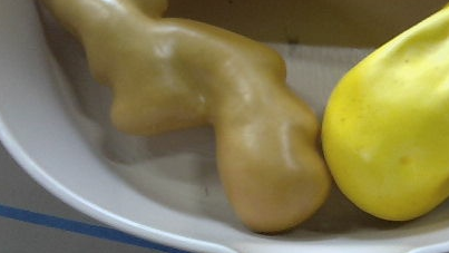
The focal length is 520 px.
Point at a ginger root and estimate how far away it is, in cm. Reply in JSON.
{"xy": [177, 74], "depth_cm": 16.7}
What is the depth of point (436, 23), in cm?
15.9
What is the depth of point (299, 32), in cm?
20.7
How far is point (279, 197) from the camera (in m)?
0.16
